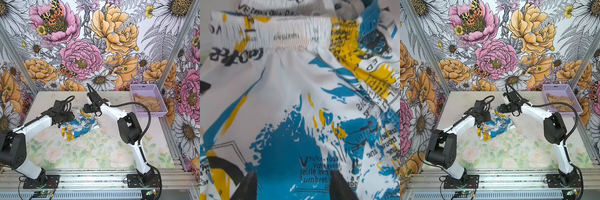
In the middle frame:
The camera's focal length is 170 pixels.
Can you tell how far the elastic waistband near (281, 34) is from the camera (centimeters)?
about 14.0 centimeters
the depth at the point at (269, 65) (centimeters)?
about 13.7 centimeters
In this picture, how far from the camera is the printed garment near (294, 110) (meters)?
about 0.134 meters
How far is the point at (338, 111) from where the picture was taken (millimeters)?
about 146 millimeters
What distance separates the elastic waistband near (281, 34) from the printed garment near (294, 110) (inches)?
about 2.4 inches
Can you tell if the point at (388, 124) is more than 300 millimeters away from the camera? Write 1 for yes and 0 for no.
0
